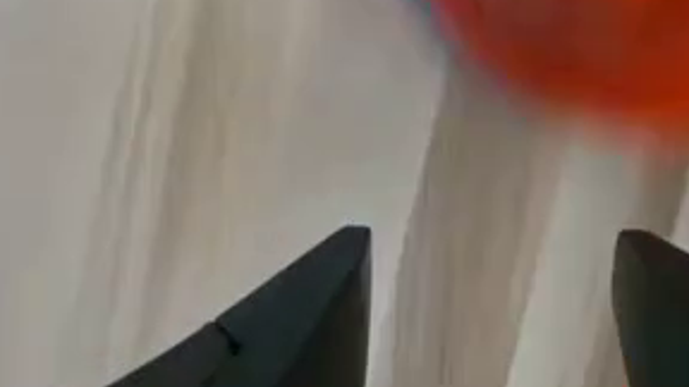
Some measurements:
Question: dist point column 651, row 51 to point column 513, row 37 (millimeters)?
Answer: 45 mm

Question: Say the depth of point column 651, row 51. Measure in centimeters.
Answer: 22.6 cm

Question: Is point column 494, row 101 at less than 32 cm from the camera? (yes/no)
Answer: yes

